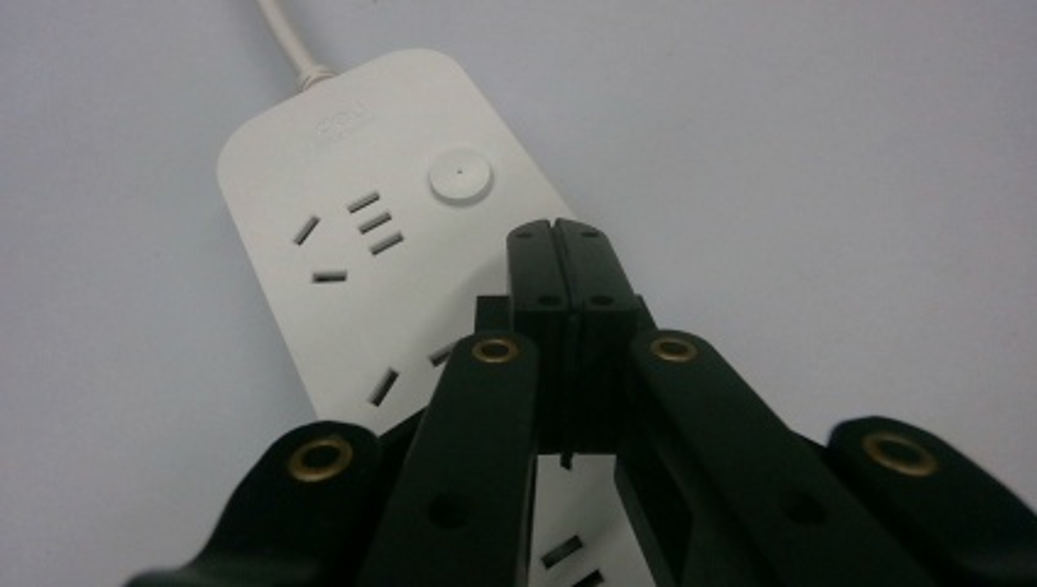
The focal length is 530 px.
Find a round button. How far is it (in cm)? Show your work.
Location: (463, 172)
Edges: (429, 177), (492, 177)
Span in pixels = 492 − 429 = 63 px
Actual span ≈ 1.5 cm
Depth = focal length × actual span / span in pixels = 530 × 1.5 / 63 = 12.6 cm
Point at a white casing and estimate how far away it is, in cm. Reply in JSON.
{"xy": [360, 140], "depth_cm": 12.8}
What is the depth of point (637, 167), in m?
0.157
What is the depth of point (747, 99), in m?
0.166
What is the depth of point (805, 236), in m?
0.145
